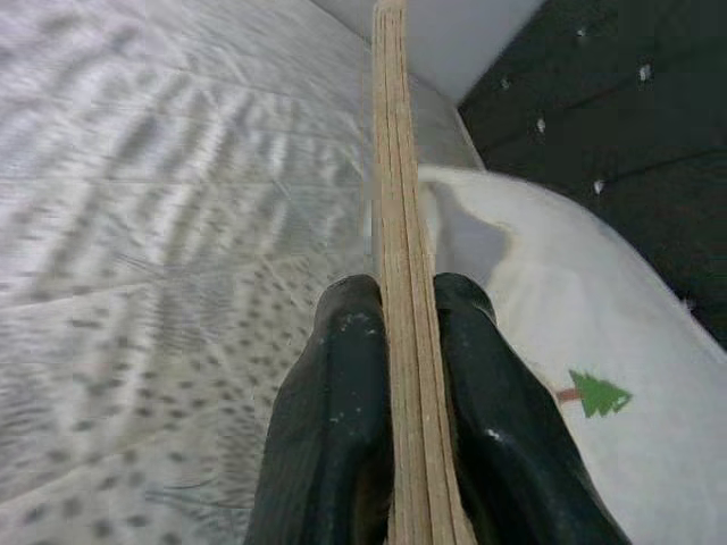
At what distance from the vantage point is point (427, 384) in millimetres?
67

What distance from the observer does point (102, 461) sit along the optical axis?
0.234 meters

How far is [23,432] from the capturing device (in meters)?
0.222

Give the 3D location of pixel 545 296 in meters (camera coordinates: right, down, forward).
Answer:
(0.167, 0.023, 0.431)

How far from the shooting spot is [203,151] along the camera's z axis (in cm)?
46.0

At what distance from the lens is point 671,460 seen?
32.2 centimetres

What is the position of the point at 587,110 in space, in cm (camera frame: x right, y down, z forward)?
(42.4, -31.0, 88.2)

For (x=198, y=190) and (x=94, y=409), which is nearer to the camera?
(x=94, y=409)

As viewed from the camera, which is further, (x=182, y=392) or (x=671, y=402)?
(x=671, y=402)

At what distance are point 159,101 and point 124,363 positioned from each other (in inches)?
12.19

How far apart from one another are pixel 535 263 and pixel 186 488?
0.367 metres

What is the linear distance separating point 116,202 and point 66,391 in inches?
6.27

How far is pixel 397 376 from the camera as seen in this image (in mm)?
68

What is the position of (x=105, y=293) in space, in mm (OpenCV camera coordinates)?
(-167, 14, 294)

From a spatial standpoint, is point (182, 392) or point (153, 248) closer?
point (182, 392)

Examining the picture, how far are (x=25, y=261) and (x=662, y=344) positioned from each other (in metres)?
0.487

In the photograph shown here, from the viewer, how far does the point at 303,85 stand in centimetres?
73.9

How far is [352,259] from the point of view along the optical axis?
19.75 inches

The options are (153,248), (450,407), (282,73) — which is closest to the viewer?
(450,407)

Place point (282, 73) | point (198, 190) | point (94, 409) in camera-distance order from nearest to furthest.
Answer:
point (94, 409) → point (198, 190) → point (282, 73)

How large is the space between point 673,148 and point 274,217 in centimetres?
62.3

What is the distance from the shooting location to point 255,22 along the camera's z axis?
2.618 ft

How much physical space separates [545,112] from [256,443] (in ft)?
3.089
